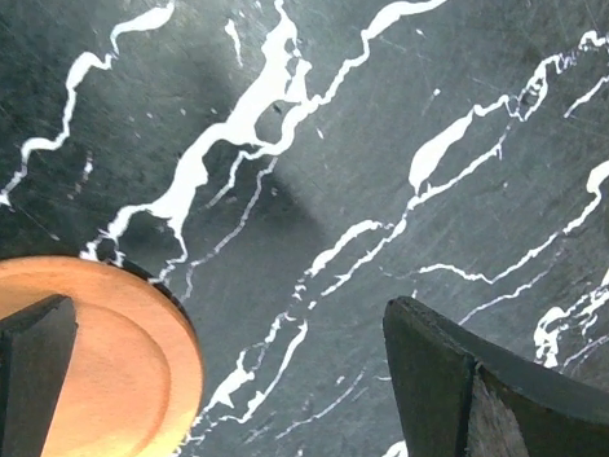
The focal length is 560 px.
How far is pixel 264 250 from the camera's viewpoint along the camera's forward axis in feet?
0.56

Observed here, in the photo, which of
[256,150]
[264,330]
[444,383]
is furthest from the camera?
[264,330]

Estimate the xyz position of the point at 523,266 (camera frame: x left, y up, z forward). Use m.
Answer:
(-0.080, -0.014, 0.213)

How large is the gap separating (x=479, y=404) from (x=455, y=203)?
0.11m

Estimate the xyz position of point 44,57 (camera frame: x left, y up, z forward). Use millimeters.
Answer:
(61, 40, 127)

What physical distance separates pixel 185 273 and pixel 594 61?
14.4cm

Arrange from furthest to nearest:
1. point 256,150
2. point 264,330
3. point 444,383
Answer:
point 264,330
point 256,150
point 444,383

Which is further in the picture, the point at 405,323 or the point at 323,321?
the point at 323,321

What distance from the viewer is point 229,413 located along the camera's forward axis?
0.19 meters

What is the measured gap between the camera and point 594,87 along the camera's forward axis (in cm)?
19.0

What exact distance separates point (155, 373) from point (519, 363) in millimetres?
109

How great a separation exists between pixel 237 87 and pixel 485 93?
0.08 m

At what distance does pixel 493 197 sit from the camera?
0.19 m

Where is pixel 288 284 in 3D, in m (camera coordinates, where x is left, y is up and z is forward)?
(0.005, -0.018, 0.178)

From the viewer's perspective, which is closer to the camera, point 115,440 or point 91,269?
point 91,269

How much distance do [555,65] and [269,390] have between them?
14.0 cm

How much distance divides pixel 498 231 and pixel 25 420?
159 mm

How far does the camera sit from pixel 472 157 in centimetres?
18.4

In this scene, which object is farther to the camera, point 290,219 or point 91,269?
point 290,219

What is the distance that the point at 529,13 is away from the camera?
0.558 ft

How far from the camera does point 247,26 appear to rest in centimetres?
14.2

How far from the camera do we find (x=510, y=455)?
0.08 meters

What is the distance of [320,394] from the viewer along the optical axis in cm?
20.3
